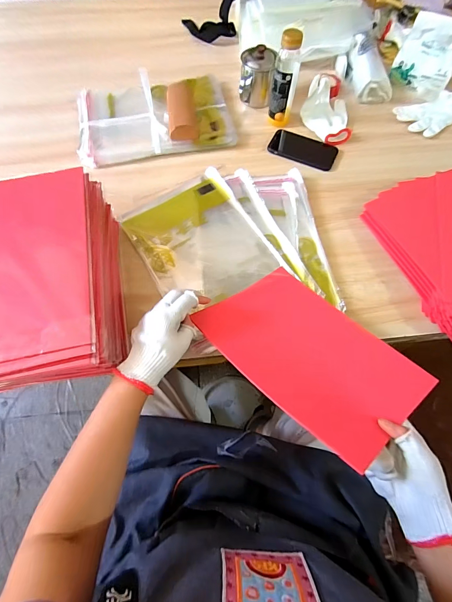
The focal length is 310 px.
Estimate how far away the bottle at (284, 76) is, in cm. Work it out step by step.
Edges: (294, 27), (276, 125)
Real size ≈ 21.4 cm
Size in pixels = sqrt((294 - 276)^2 + (125 - 27)^2) = 100 px
Distance = focal length * real size / size in pixels = 310 * 21.4 / 100 = 66.3 cm
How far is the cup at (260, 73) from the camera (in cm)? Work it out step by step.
Edges: (261, 44), (250, 107)
Real size ≈ 15.2 cm
Size in pixels = sqrt((261 - 250)^2 + (107 - 44)^2) = 64 px
Distance = focal length * real size / size in pixels = 310 * 15.2 / 64 = 73.6 cm
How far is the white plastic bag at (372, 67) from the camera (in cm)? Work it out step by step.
Edges: (358, 33), (382, 102)
Real size ≈ 18.5 cm
Size in pixels = sqrt((382 - 358)^2 + (102 - 33)^2) = 73 px
Distance = focal length * real size / size in pixels = 310 * 18.5 / 73 = 78.6 cm
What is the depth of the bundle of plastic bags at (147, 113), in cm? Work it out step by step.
Edges: (78, 126), (226, 102)
Real size ≈ 34.9 cm
Size in pixels = sqrt((226 - 78)^2 + (126 - 102)^2) = 150 px
Distance = focal length * real size / size in pixels = 310 * 34.9 / 150 = 72.1 cm
